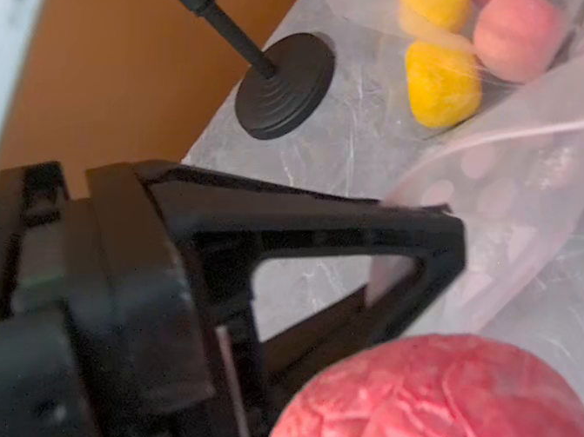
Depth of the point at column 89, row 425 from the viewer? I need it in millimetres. 81
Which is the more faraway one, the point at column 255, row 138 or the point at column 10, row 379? point at column 255, row 138
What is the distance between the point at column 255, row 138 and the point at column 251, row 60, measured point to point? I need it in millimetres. 70
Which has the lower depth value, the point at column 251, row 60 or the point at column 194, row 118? point at column 251, row 60
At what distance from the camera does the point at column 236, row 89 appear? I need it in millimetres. 668
